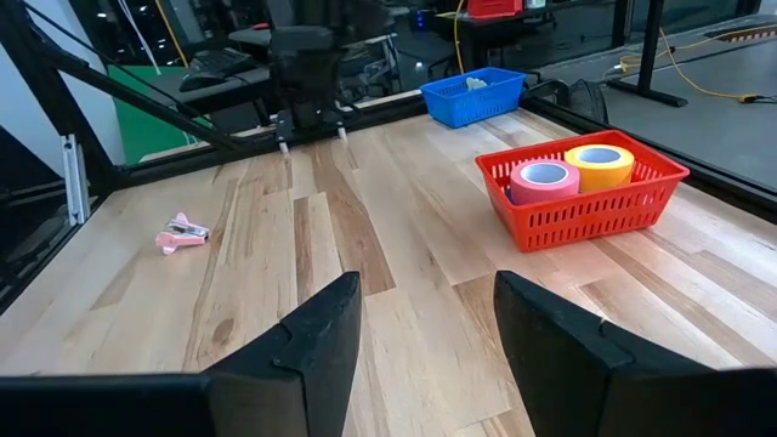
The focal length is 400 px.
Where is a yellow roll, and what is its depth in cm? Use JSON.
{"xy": [602, 162], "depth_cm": 37.4}
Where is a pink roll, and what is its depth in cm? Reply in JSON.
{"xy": [543, 177], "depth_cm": 36.4}
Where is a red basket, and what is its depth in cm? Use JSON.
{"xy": [549, 223], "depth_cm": 33.8}
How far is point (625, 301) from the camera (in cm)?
28.9
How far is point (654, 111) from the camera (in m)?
2.756
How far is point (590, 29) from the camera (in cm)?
427.6
